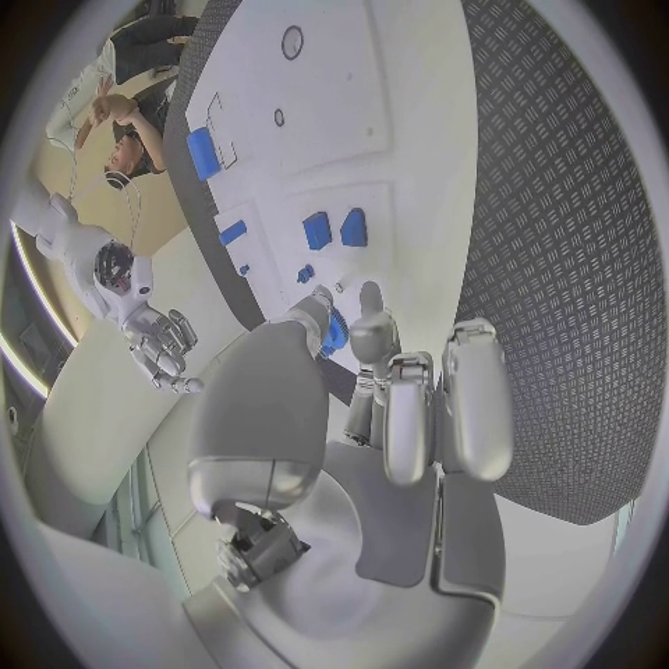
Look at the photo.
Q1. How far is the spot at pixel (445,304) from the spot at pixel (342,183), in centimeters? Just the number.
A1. 10.7

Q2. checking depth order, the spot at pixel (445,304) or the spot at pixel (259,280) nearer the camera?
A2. spot at pixel (445,304)

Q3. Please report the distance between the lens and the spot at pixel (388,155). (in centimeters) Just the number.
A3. 9.5

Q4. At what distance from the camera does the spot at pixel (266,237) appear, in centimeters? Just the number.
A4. 22.9

